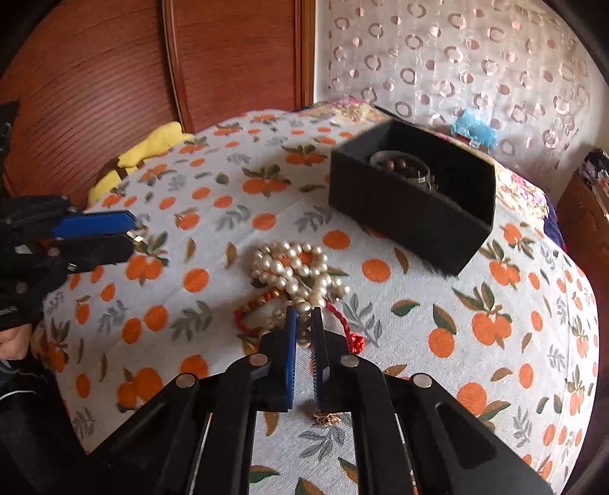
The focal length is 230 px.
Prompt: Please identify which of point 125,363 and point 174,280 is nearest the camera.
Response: Point 125,363

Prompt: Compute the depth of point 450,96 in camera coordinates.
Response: Approximately 1240mm

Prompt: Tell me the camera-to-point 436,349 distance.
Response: Approximately 126mm

